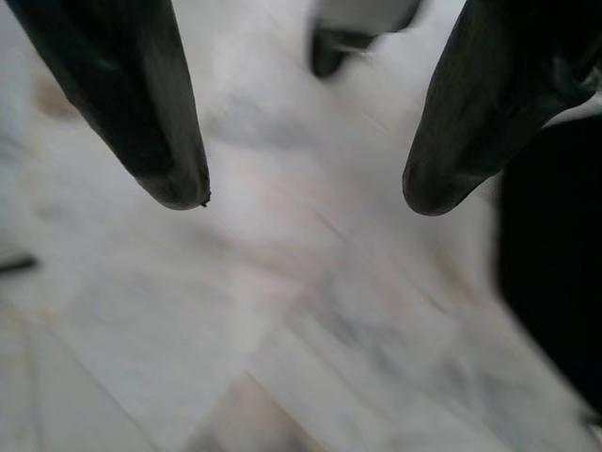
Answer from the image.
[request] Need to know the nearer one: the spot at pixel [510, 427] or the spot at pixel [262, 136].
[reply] the spot at pixel [262, 136]
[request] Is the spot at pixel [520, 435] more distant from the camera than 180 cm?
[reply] no
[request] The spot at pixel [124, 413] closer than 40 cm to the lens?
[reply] no
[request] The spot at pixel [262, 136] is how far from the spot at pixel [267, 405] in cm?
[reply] 47.3 cm
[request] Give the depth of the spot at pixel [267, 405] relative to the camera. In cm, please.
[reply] 67.3 cm
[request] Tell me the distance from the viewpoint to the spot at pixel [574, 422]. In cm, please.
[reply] 82.6 cm
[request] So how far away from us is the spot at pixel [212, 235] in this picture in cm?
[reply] 63.9 cm
